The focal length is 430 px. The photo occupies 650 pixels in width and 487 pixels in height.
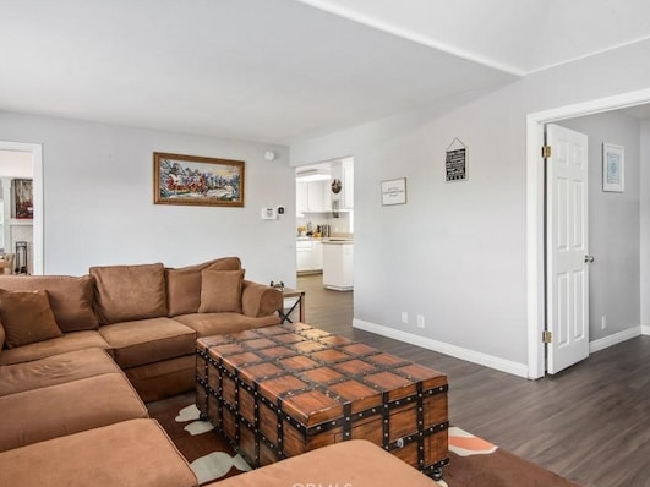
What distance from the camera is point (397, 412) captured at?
73.0 inches

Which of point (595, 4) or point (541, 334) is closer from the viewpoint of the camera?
point (595, 4)

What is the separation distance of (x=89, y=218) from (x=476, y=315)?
3999 mm

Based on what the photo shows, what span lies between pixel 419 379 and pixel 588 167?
3227 millimetres

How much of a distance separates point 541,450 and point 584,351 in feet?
6.54

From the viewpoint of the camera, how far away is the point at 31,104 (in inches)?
149

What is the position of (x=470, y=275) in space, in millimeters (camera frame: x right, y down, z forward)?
(1288, 287, 3872)

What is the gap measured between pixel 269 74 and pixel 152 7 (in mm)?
1107

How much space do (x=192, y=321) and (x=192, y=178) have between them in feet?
7.86

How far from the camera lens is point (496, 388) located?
10.5ft

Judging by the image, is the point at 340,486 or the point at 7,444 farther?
the point at 7,444

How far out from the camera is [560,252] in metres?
3.55

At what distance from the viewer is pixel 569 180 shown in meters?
3.65

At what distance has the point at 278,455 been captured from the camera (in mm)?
1784

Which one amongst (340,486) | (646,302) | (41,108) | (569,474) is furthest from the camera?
(646,302)

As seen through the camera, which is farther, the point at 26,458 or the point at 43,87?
the point at 43,87

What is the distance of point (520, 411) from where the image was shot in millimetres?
2802

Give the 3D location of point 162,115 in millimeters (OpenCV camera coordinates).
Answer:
(-1661, -1304, 4275)

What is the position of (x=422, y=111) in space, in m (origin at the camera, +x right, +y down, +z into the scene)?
(0.95, -1.29, 4.22)

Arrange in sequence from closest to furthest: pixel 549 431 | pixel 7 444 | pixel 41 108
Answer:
pixel 7 444, pixel 549 431, pixel 41 108

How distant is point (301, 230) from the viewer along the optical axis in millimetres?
10732

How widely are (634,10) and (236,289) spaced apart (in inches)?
133

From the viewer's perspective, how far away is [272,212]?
588 centimetres
